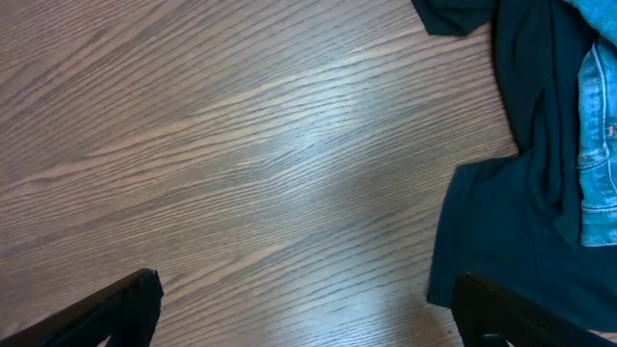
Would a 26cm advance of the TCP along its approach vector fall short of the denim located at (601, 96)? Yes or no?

no

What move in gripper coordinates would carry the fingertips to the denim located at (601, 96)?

22.2cm to the right, 2.6cm up, 16.6cm forward

